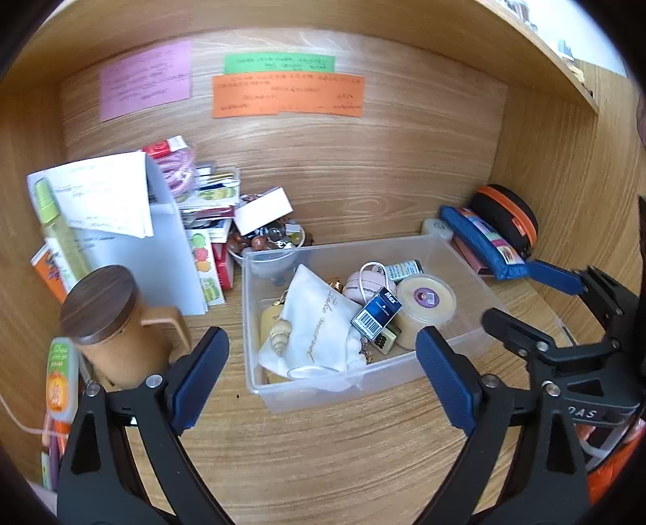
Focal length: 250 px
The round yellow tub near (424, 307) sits 23.1 cm from the camera.
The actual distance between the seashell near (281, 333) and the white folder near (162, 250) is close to 15.9 cm.
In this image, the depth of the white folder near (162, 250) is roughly 23.0 cm.
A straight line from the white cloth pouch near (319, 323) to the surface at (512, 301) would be 34.6 cm long.
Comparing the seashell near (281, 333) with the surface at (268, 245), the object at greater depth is the surface at (268, 245).
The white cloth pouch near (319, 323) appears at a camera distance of 21.0 cm.
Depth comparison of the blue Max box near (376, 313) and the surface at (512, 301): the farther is the surface at (512, 301).
